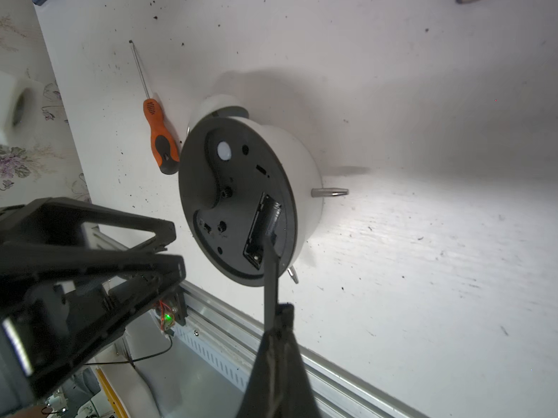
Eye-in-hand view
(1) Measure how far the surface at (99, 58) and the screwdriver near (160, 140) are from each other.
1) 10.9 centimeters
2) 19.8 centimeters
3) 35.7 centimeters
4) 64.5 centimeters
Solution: 2
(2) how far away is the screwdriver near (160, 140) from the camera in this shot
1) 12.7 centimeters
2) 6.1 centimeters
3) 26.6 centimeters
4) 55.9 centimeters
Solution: 3
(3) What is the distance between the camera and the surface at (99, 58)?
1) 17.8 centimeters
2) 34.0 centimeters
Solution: 2
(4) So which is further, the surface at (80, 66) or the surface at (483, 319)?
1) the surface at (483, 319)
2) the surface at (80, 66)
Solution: 2
